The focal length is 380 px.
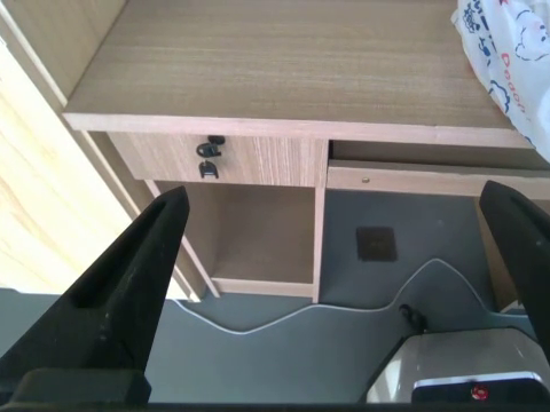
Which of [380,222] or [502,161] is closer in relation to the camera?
[502,161]

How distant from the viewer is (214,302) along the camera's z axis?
1024mm

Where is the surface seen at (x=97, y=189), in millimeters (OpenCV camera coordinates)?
(-260, -24, 565)

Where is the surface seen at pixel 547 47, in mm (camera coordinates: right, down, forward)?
(261, -153, 344)

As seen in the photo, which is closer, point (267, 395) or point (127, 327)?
point (127, 327)

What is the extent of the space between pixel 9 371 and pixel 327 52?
499mm

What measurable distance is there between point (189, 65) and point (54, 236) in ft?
1.41

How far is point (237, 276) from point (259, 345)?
0.19m

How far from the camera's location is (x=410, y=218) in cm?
113.7

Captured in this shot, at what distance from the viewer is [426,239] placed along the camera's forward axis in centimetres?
109.0

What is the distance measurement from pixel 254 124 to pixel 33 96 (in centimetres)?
24.6

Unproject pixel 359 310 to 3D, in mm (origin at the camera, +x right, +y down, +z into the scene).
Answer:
(225, 281, 986)

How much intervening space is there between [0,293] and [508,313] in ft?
4.57

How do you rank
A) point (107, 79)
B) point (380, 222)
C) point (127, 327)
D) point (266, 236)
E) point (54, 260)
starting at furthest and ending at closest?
point (380, 222)
point (266, 236)
point (54, 260)
point (107, 79)
point (127, 327)

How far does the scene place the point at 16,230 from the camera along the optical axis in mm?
695

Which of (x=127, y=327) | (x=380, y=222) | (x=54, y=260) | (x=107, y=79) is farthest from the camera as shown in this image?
(x=380, y=222)

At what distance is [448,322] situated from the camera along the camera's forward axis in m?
0.95

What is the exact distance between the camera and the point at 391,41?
50.5cm

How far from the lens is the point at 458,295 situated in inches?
38.96

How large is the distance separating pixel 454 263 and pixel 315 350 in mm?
470

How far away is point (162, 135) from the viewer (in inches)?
19.01

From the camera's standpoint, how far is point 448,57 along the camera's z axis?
0.48 metres

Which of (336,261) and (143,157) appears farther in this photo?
(336,261)
